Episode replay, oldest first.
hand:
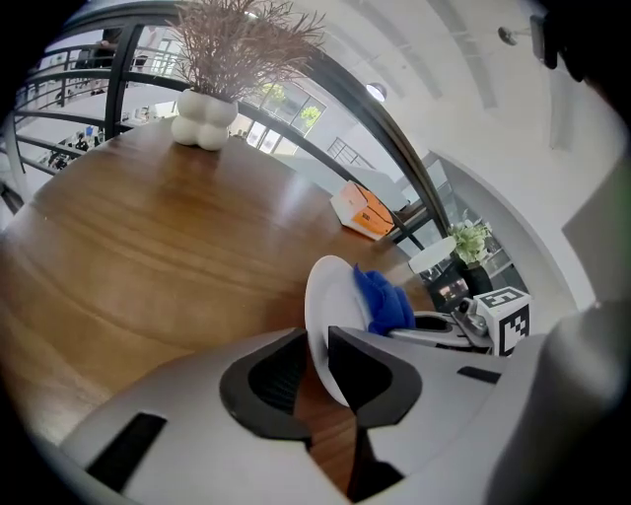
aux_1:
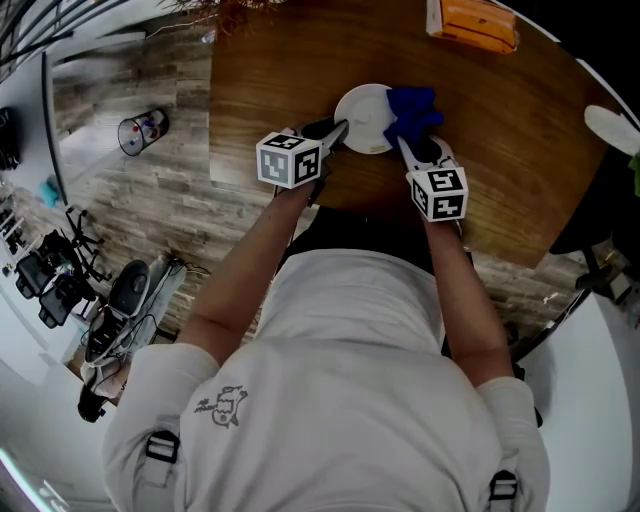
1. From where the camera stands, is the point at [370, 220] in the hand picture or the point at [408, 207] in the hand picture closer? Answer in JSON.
{"value": "point at [370, 220] in the hand picture"}
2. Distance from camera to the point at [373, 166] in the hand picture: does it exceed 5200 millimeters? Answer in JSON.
{"value": false}
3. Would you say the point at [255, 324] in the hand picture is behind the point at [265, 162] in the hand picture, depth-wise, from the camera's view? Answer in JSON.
{"value": false}
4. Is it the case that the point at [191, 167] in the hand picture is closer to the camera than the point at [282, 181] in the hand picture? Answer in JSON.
{"value": true}
